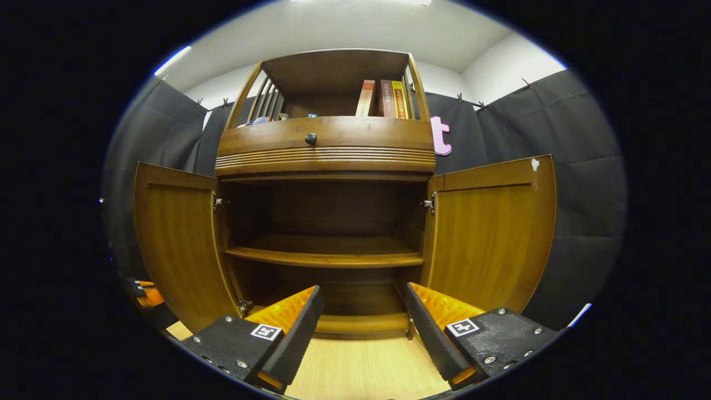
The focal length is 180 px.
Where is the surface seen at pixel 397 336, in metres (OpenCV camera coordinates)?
(0.146, 0.536, 0.454)

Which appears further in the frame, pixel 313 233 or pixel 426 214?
pixel 313 233

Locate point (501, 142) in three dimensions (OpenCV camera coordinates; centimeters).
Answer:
(97.6, -47.4, 83.5)

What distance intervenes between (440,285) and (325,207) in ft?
2.002

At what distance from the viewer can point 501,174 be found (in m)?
0.180

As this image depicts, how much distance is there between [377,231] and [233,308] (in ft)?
2.327

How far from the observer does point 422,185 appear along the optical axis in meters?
0.468

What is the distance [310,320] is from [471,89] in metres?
2.613

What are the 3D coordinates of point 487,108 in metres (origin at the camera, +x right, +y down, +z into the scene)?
(1.035, -0.861, 0.921)

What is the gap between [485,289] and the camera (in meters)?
0.195

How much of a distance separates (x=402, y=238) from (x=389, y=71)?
2.706 feet

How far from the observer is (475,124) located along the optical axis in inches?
39.01

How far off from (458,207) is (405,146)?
0.622 feet

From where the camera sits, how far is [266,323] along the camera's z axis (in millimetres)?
76

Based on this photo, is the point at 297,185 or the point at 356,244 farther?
the point at 297,185

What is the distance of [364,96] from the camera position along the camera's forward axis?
543 millimetres

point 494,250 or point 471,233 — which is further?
point 471,233

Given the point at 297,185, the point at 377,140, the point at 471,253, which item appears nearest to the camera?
the point at 471,253

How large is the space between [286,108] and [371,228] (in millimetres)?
844

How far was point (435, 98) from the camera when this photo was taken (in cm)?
101.1

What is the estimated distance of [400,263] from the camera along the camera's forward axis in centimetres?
41.8

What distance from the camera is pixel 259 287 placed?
0.584 m

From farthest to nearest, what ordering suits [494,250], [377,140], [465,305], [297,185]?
1. [297,185]
2. [377,140]
3. [494,250]
4. [465,305]
